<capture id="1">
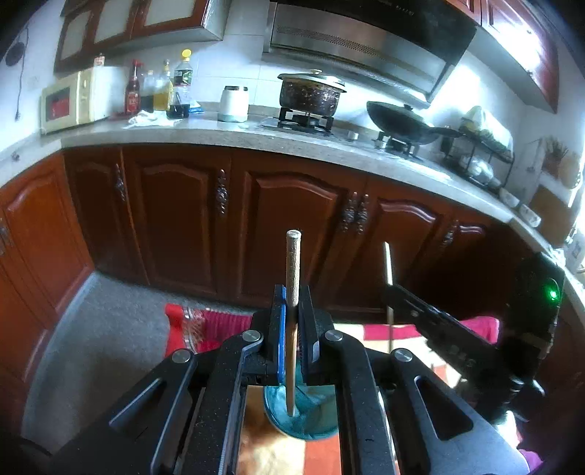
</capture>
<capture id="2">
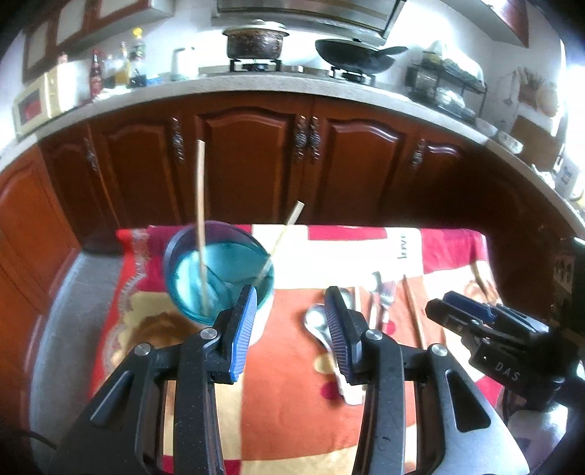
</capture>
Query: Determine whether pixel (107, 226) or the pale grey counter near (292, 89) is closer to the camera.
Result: The pale grey counter near (292, 89), it seems.
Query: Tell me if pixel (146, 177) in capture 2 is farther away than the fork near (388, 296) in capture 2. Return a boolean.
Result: true
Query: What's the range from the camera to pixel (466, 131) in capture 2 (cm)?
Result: Approximately 60.3 centimeters.
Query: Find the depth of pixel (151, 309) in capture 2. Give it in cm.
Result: It's roughly 30.8 centimeters from the lens.
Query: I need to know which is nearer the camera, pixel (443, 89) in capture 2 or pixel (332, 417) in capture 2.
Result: It looks like pixel (332, 417) in capture 2 is nearer.
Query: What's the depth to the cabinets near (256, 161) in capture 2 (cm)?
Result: Roughly 70.5 centimeters.
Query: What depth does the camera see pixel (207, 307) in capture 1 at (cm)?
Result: Close to 98.7 centimeters.
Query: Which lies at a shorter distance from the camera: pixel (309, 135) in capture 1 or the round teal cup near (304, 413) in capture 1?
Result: Closer: the round teal cup near (304, 413) in capture 1
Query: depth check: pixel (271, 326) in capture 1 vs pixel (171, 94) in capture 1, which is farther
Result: Pixel (171, 94) in capture 1 lies farther out.
